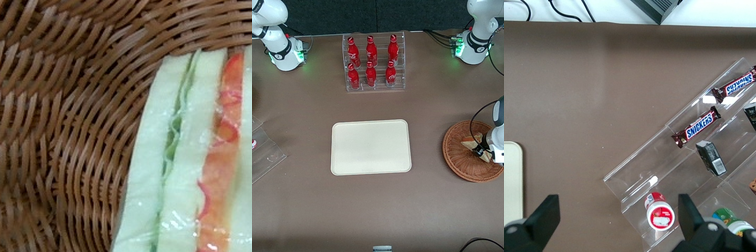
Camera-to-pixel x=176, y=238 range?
136 mm

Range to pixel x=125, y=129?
212 mm

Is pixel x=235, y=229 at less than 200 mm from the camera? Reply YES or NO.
YES

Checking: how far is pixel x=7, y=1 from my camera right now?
177 mm

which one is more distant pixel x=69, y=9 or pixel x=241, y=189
Pixel x=69, y=9

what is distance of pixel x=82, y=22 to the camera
197 mm

